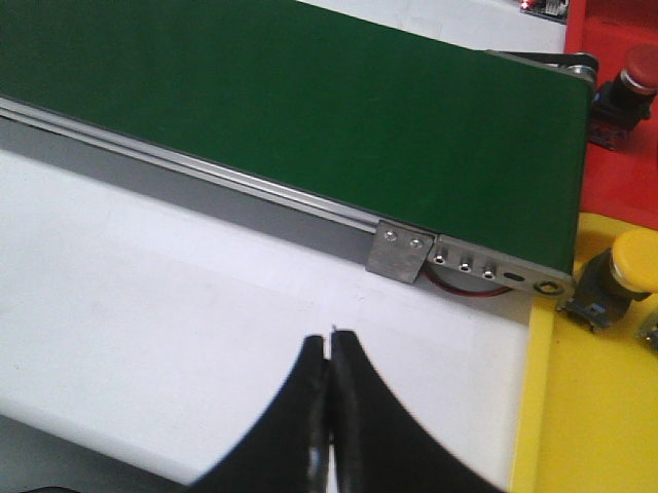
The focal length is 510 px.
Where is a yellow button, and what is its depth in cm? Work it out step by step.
Pixel: (629, 262)
Endpoints: (633, 229), (633, 292)
Size in pixels = 292 - 229 = 63 px
Real size ≈ 3.5 cm
Distance = focal length × real size / size in pixels = 510 × 3.5 / 63 = 28.3 cm
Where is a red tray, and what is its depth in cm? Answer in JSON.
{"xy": [617, 165], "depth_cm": 39.8}
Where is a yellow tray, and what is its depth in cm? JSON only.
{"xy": [586, 412], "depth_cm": 31.2}
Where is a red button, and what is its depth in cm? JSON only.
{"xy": [640, 67], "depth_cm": 34.5}
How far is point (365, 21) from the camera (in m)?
0.359
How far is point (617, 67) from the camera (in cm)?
45.0
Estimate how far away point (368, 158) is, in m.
0.307
